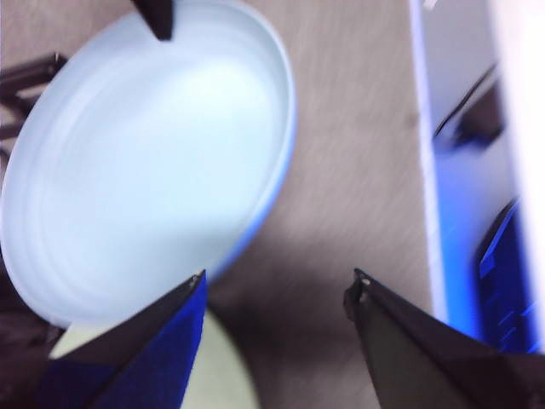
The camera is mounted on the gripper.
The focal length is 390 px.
(1) Can you tell me which is farther away, the spot at pixel (464, 393) or the blue plate at (144, 153)?
Solution: The blue plate at (144, 153).
(2) The spot at pixel (330, 262) is less than 0.17 m from camera, true?
Solution: No.
(3) How do the spot at pixel (370, 89) and the spot at pixel (192, 347) compare, which is closer to the camera?
Solution: The spot at pixel (192, 347).
(4) camera to the spot at pixel (414, 69) distance pls
Solution: 0.28 m.
(5) Q: distance between the blue plate at (144, 153) and the spot at pixel (464, 393)?
Solution: 0.24 m.
(6) What distance separates the spot at pixel (330, 262) from the spot at pixel (370, 89)?
Solution: 0.13 m.
(7) Give me the depth of the spot at pixel (308, 154).
Solution: 0.29 m.
(8) What's the depth of the spot at pixel (298, 360) in this frame?
Solution: 0.25 m.
